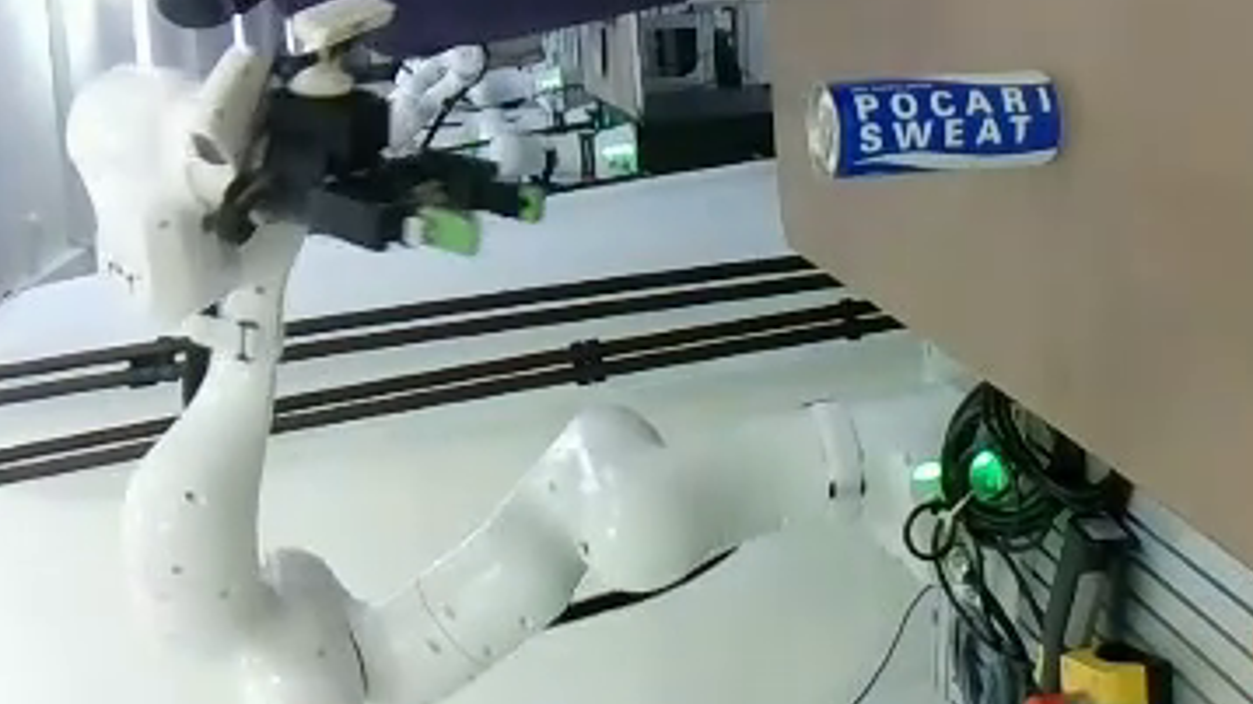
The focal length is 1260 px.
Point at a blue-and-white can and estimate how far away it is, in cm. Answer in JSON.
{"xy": [939, 124], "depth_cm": 64.7}
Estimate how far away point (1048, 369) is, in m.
0.728
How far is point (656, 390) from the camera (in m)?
2.056
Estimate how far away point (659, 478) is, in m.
1.040
